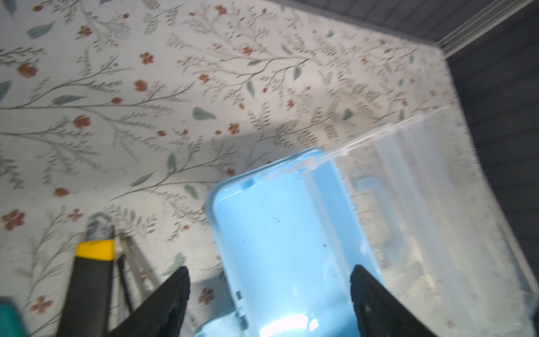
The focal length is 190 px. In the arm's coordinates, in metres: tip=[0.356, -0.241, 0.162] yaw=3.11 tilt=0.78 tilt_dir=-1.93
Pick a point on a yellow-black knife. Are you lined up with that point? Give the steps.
Yellow-black knife: pixel (93, 263)
Spot straight below the gripper: (230, 246)
Error right in the image ≈ -0.131 m
Error up in the image ≈ -0.010 m
Image right, in the arm's axes = (cos(yaw), sin(yaw)) = (cos(3.11), sin(3.11)) = (-1.000, 0.032)
Image up, in the arm's axes = (-sin(yaw), cos(yaw)) = (-0.032, -1.000)
Move = error right · image right + error up · image up = -0.131 · (-1.000, 0.032) + (-0.010) · (-0.032, -1.000) = (0.131, 0.006) m
Target = tip + move = (0.356, -0.241) + (0.131, 0.006) = (0.487, -0.235) m
Length of the move = √(0.131² + 0.006²) = 0.131 m
Lined up (within 0.02 m)? 0.131 ≥ 0.02, so no
